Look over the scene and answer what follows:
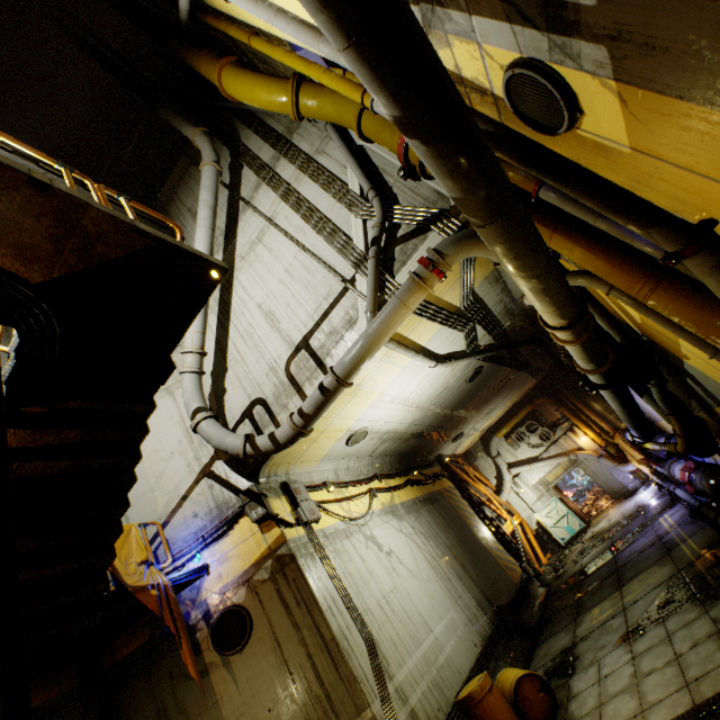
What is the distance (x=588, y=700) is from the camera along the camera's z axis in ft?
20.7

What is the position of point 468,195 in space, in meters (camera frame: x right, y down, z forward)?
(0.98, -1.49, 3.26)

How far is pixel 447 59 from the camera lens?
3967 millimetres

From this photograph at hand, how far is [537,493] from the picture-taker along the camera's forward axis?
21047 mm

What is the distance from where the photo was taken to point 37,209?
13.3ft

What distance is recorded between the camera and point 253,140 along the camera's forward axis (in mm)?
11625

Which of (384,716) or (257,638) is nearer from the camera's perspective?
(384,716)

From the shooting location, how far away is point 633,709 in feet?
17.5

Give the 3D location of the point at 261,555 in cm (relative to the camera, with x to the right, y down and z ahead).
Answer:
(-220, 436, 805)

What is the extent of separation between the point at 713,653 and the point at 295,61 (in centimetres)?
1193

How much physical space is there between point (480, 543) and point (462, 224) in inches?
517

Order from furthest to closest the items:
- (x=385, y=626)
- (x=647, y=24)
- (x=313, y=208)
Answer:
(x=313, y=208) > (x=385, y=626) > (x=647, y=24)

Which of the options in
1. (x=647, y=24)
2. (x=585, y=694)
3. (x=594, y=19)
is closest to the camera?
(x=647, y=24)

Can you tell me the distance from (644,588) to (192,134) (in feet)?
55.9

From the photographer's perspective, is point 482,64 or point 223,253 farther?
point 223,253

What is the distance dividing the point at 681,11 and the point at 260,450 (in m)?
8.27

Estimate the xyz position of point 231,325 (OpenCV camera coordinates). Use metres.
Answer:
(-3.76, -1.00, 10.52)

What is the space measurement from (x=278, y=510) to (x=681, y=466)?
1265 centimetres

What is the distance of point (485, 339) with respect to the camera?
12.0 m

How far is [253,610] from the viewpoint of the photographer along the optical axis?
294 inches

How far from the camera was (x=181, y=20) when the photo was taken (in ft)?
32.6

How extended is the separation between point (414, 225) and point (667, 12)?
5.78 metres

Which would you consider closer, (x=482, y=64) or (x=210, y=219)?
(x=482, y=64)
